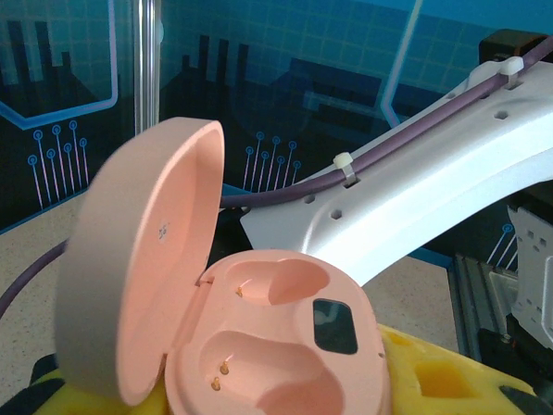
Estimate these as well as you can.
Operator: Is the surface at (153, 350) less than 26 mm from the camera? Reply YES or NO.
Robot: NO
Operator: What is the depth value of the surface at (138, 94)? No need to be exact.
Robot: 779 mm
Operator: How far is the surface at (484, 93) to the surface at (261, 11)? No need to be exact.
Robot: 582 mm
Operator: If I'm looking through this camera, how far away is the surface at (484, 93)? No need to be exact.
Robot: 183 mm
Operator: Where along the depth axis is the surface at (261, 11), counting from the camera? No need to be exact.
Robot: 662 mm
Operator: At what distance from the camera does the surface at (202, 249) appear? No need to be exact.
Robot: 89 mm
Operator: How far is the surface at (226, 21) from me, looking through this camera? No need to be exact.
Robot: 690 mm
